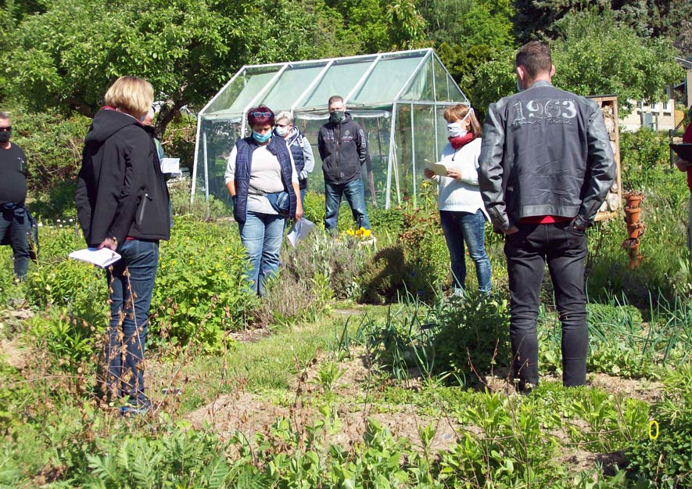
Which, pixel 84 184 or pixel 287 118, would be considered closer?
pixel 84 184

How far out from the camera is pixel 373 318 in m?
5.75

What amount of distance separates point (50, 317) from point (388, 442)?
293 centimetres

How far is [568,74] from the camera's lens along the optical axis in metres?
19.6

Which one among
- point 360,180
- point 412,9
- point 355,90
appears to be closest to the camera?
point 360,180

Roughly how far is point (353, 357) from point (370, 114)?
8347 mm

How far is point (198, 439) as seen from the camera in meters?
2.73

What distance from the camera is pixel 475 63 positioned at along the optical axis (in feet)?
92.9

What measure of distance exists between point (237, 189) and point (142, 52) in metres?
8.69

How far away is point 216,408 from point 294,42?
44.1 ft

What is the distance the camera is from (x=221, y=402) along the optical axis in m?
3.94

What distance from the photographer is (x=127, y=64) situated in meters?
14.2

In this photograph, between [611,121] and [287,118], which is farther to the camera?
[287,118]

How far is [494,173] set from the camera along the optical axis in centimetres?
376

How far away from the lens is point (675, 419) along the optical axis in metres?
2.74

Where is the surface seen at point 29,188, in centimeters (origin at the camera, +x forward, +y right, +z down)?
(1934, -820, -144)

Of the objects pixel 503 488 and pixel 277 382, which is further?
pixel 277 382

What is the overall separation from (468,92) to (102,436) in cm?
2550

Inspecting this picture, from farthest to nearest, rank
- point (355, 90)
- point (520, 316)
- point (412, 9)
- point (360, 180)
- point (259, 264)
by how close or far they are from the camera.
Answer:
point (412, 9) → point (355, 90) → point (360, 180) → point (259, 264) → point (520, 316)

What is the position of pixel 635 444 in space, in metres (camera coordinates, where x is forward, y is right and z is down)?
(2.79, 1.08, 0.74)

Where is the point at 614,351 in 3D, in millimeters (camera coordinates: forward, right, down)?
(4234, 1520, 607)

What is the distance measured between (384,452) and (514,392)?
1.48m

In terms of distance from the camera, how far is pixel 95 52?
46.2 feet
